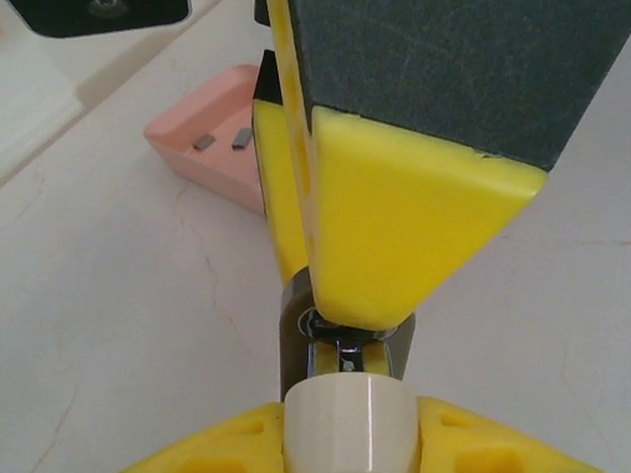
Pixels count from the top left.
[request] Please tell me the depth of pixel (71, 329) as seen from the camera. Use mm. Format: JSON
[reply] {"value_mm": 362}
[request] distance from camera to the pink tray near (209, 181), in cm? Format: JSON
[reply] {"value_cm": 41.3}
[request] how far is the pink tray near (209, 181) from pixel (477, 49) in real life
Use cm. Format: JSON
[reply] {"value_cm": 36.2}
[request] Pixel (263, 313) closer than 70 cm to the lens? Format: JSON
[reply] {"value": true}
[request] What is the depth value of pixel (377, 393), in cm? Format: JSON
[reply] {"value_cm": 7.2}
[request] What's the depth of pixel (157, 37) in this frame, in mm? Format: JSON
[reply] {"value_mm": 700}
